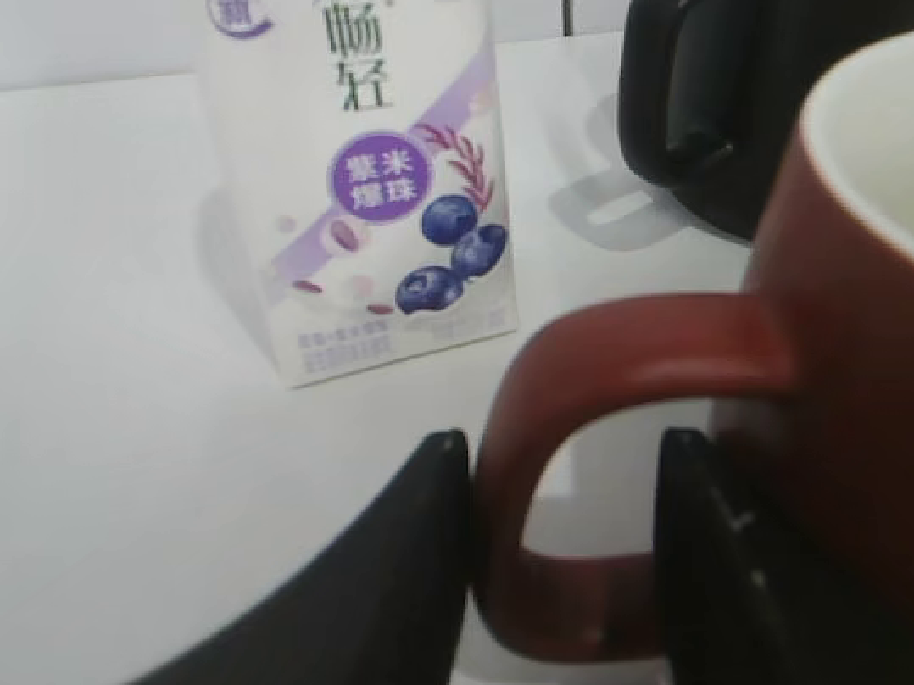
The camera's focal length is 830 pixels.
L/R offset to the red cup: right: 3 cm
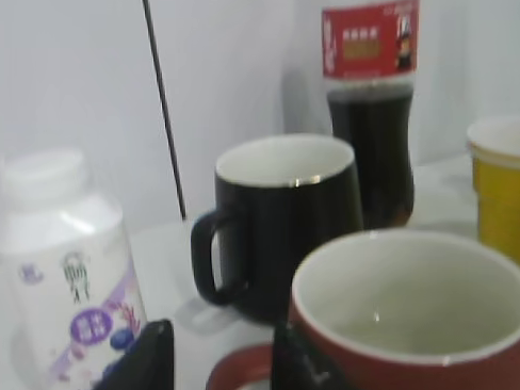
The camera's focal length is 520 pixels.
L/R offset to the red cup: right: 8 cm
